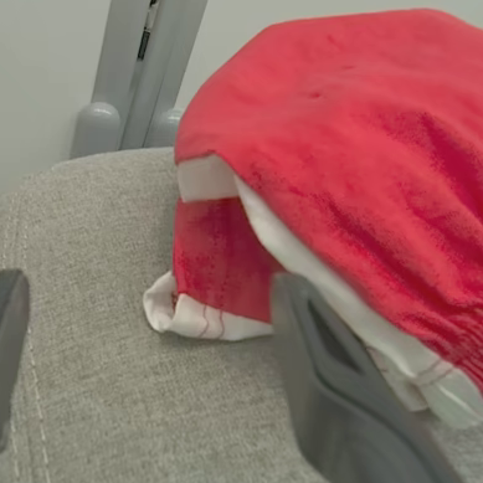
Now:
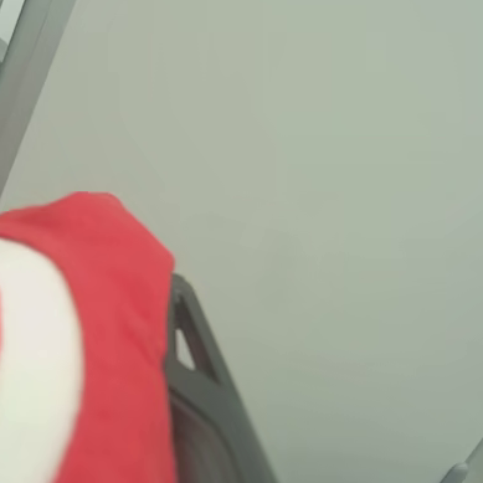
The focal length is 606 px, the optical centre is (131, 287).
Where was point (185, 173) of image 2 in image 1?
out of view
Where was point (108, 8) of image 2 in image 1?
out of view
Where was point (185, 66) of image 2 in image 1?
out of view
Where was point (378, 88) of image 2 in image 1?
out of view
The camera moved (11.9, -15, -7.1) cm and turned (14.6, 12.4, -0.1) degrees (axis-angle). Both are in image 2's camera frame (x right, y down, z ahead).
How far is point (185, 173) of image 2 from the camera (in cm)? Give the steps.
Match in image 1: out of view, so can't triangulate
Depth ≈ 60.9 cm
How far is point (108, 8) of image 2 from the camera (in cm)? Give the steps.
Match in image 1: out of view, so can't triangulate
Depth ≈ 51.0 cm
